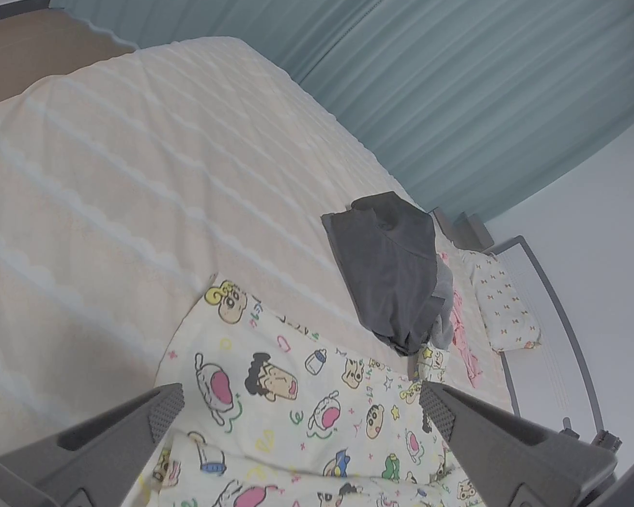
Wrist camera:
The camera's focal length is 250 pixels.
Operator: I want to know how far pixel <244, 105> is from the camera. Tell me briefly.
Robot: Depth: 50.5 centimetres.
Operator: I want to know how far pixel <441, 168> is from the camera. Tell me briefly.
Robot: Depth: 154.7 centimetres.
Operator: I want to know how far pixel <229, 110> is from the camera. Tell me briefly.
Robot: Depth: 44.9 centimetres.
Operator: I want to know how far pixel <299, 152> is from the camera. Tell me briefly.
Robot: Depth: 56.3 centimetres.
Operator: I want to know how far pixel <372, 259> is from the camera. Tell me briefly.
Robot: Depth: 41.7 centimetres.
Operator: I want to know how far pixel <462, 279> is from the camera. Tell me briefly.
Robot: Depth: 120.0 centimetres.
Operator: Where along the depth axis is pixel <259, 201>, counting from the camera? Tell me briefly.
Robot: Maybe 36.9 centimetres.
